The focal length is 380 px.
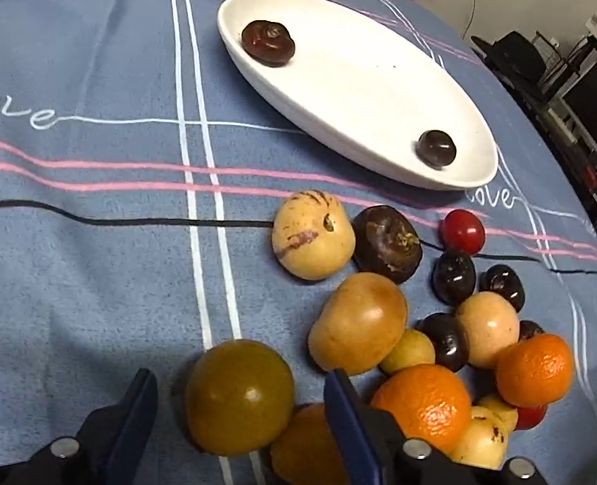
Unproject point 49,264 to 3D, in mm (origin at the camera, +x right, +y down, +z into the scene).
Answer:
(-100, 7, 128)

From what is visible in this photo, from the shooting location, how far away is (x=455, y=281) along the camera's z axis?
0.20 meters

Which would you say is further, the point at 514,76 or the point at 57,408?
the point at 514,76

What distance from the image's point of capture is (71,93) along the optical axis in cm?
18.2

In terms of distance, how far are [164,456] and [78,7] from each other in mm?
335

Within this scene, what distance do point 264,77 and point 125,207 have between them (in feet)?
0.35

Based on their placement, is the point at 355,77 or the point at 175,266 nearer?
the point at 175,266

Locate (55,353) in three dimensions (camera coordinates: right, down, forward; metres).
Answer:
(-0.087, 0.039, 0.110)

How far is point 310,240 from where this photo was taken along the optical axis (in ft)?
0.53

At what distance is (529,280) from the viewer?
0.26 meters

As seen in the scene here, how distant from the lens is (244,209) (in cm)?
18.6

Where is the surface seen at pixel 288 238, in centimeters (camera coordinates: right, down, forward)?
(-0.4, -0.2, 16.3)

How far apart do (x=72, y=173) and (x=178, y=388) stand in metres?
0.12

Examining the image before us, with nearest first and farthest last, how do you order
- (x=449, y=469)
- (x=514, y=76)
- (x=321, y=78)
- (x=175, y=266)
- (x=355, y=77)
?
(x=449, y=469) → (x=175, y=266) → (x=321, y=78) → (x=355, y=77) → (x=514, y=76)

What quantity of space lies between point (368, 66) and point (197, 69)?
18.1cm

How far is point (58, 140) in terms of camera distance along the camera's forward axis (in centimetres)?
16.3

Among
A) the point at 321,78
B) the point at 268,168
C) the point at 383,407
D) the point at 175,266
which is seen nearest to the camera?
the point at 383,407

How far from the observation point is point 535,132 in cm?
46.5

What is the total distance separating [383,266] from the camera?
0.19m

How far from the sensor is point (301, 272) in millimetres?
168

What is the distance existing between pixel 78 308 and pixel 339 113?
0.21m

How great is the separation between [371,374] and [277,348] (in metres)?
0.05

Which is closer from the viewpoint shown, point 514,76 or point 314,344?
point 314,344
